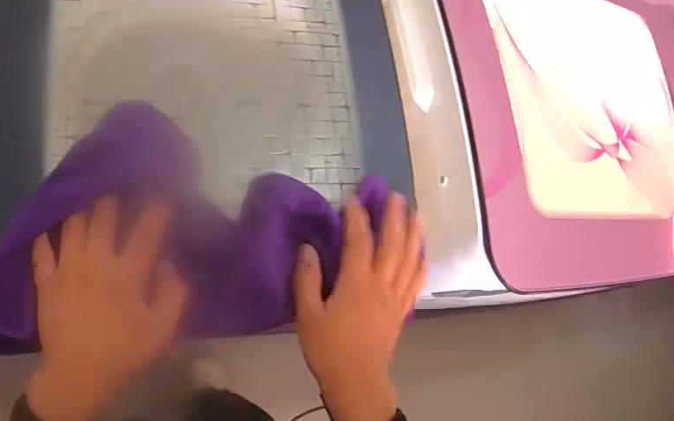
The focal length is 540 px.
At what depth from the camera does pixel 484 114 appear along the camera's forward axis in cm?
51.4

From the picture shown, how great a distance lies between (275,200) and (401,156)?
0.145 metres

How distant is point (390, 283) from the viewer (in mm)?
442

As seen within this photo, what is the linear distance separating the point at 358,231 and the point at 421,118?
0.181m

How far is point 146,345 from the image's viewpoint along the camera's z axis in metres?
0.350

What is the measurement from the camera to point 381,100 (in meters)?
0.515

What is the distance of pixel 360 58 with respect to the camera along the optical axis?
516 millimetres

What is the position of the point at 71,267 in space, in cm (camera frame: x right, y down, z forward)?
(-18.6, 4.1, 34.6)

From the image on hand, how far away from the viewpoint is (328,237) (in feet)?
1.409

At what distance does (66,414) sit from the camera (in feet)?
1.021

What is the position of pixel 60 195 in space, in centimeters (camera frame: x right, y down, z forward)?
(-20.4, -1.2, 36.2)

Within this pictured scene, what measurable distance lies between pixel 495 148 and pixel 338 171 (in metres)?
0.165

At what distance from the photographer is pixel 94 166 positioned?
1.232ft

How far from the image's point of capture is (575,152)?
1.823ft

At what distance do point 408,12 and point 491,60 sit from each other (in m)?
0.107

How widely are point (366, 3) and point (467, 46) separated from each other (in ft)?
0.369

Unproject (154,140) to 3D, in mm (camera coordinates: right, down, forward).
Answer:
(-140, -55, 396)
